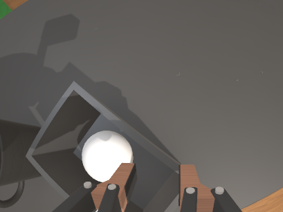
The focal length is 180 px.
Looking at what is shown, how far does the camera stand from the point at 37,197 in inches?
8.40

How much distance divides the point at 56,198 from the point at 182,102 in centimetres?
22.4

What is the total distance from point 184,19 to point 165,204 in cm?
25.5

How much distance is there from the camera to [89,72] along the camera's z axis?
24.4 centimetres

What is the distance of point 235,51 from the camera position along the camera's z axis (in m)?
0.23

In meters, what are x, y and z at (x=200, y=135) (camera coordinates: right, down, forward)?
(0.074, 0.036, 0.210)

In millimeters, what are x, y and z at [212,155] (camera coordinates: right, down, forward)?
(88, 61, 203)

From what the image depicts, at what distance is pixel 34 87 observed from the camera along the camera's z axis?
0.824 feet

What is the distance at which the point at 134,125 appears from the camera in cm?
22.1

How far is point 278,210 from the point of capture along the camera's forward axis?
0.81m

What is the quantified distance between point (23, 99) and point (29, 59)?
0.238 ft

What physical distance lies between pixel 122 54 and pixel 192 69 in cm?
9.9

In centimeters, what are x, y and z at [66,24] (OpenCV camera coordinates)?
(-13.5, -14.3, 27.2)

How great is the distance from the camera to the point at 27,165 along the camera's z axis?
171 mm

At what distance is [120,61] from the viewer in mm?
243

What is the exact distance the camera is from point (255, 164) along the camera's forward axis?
193mm

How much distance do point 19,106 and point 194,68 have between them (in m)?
0.28
